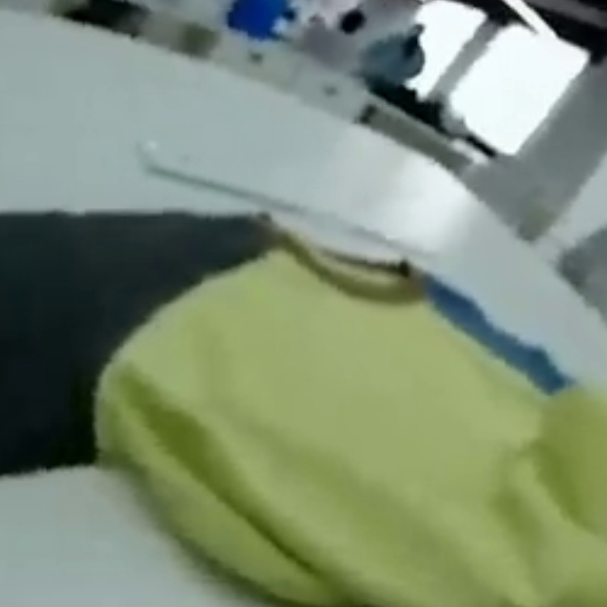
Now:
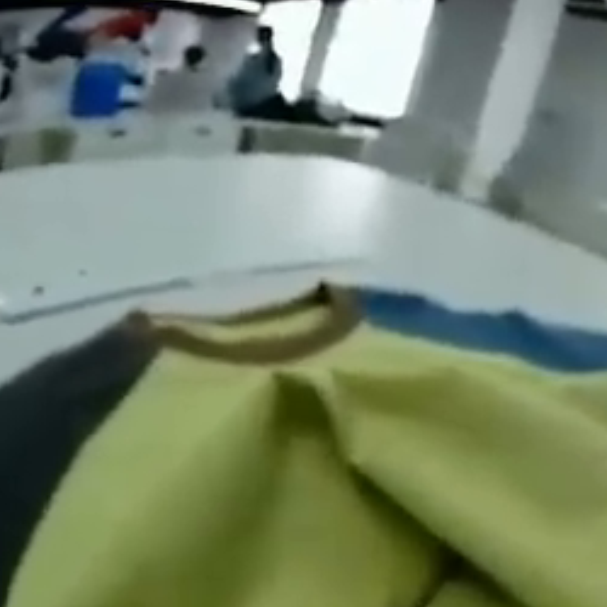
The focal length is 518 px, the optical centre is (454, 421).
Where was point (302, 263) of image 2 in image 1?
[388, 238]
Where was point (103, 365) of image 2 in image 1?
[231, 236]
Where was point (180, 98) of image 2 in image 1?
[323, 50]
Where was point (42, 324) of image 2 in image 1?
[173, 184]
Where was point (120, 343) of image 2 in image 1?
[247, 227]
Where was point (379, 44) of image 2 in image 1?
[520, 80]
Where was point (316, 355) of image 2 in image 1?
[385, 306]
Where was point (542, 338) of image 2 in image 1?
[556, 380]
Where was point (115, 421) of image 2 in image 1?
[230, 277]
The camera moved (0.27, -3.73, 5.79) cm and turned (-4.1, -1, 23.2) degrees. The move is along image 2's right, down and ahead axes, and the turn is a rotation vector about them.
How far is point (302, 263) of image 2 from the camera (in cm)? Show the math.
In image 1: (388, 238)
Lens distortion: too large to triangulate
Estimated depth ≈ 36.4 cm
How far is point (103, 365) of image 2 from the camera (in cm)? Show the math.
In image 1: (231, 236)
Lens distortion: too large to triangulate
Estimated depth ≈ 18.6 cm
